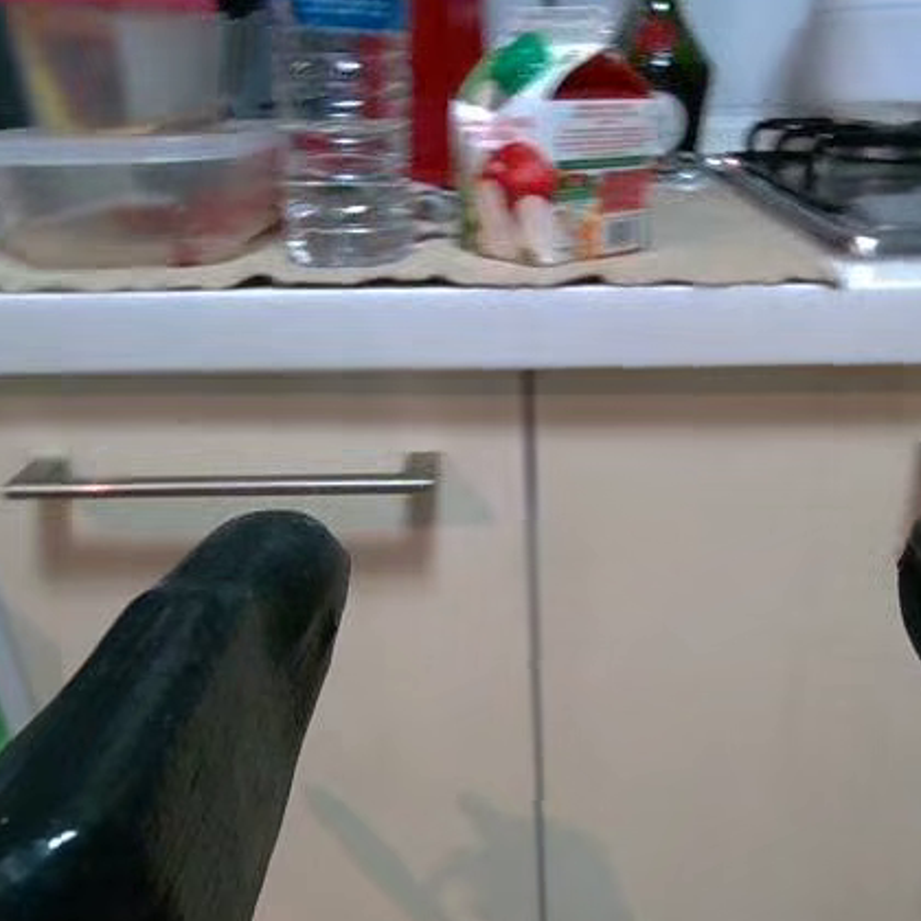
Side to side, the width of the small apple juice carton at pixel (555,121) is about 10.1cm.
The image puts the bottle at pixel (340,58) at a depth of 38.2cm.
In camera coordinates, the small apple juice carton at pixel (555,121) has a depth of 38.5cm.
The small apple juice carton at pixel (555,121) and the metal door handle at pixel (49,479) sit about 29.1cm from each other.
